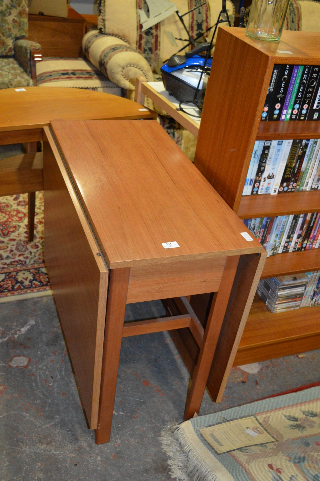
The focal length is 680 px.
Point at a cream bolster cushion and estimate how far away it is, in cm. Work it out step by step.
Pixel: (115, 59)
Opposite edges: (83, 37), (151, 81)
Apparent span = sqrt((151 - 83)^2 + (81 - 37)^2) = 81 px
Actual span ≈ 47.6 cm
Distance from the camera = focal length * actual span / apparent span = 680 * 47.6 / 81 = 399.6 cm
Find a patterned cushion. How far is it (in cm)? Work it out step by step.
Pixel: (73, 75)
Opposite edges: (36, 67), (120, 87)
Apparent span = sqrt((120 - 36)^2 + (87 - 67)^2) = 86 px
Actual span ≈ 54.3 cm
Distance from the camera = focal length * actual span / apparent span = 680 * 54.3 / 86 = 429.3 cm
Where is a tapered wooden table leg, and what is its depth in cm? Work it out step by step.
Pixel: (111, 349)
Opposite edges: (101, 443), (120, 269)
Apparent span = sqrt((120 - 101)^2 + (443 - 269)^2) = 175 px
Actual span ≈ 57.9 cm
Distance from the camera = focal length * actual span / apparent span = 680 * 57.9 / 175 = 225.0 cm
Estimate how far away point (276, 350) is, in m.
2.933
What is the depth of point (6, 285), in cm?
312.6
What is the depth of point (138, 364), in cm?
284.0
